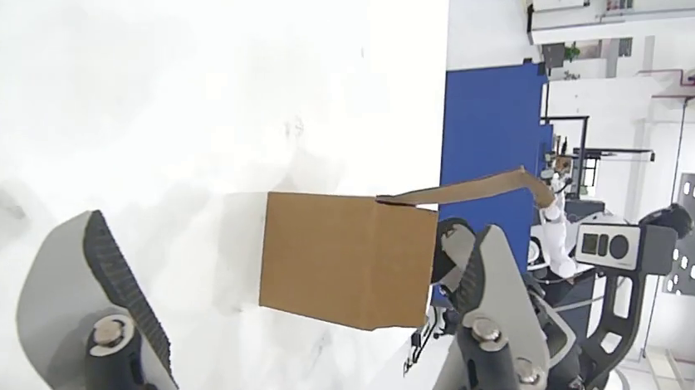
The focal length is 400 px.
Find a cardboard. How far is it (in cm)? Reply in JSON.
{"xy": [342, 260], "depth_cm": 24.8}
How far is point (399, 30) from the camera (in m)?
0.45
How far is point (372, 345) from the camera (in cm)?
47.4
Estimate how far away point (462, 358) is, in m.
0.08
